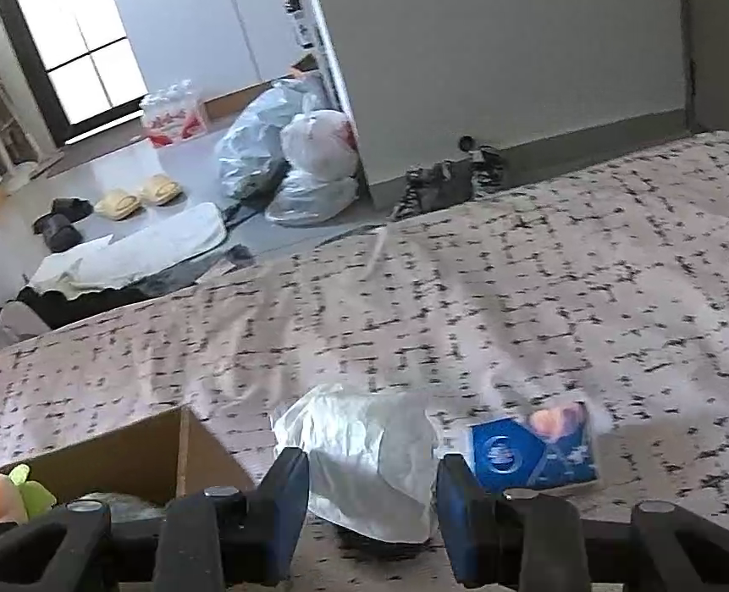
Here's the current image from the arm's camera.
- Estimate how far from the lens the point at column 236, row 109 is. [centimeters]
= 261.8
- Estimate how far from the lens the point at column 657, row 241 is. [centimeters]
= 49.2
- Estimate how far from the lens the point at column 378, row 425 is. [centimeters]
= 13.8
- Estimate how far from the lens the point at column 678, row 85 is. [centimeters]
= 153.6
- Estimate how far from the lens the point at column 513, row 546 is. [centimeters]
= 8.8
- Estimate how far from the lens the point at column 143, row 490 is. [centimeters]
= 35.4
